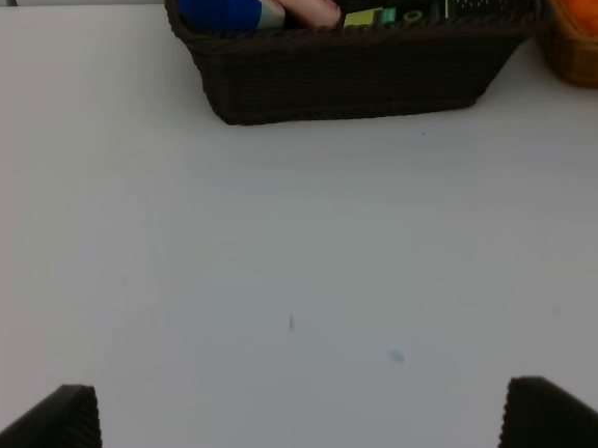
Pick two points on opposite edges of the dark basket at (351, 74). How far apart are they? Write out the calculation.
Physical size: about 24.8 cm
Edges: (193, 60), (507, 60)
Size in the image = 507 - 193 = 314 px
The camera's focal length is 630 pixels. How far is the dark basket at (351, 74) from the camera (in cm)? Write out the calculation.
Depth = focal length * physical size / size in the image = 630 * 24.8 / 314 = 49.8 cm
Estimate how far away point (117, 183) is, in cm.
49.2
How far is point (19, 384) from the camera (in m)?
0.393
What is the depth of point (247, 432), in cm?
38.0
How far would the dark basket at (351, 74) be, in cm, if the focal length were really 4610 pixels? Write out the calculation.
Depth = focal length * physical size / size in the image = 4610 * 24.8 / 314 = 364.1 cm
